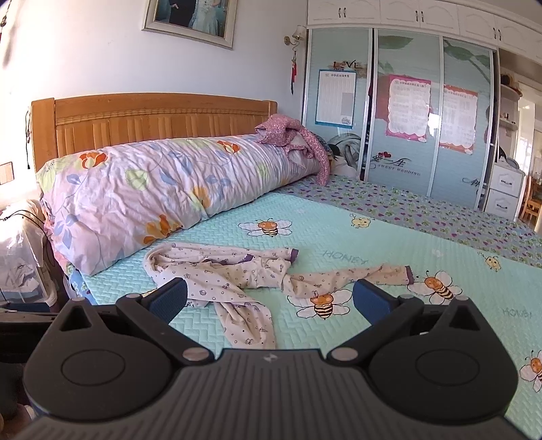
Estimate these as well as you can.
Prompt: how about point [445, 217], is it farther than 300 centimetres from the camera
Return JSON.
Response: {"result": false}

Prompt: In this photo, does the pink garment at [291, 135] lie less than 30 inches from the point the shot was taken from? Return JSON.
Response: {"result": false}

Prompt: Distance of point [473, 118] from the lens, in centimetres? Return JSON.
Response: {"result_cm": 163}

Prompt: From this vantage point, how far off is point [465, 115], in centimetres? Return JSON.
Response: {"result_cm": 166}

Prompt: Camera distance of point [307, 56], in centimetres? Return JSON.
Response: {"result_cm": 226}

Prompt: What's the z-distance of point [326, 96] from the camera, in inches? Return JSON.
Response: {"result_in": 92}

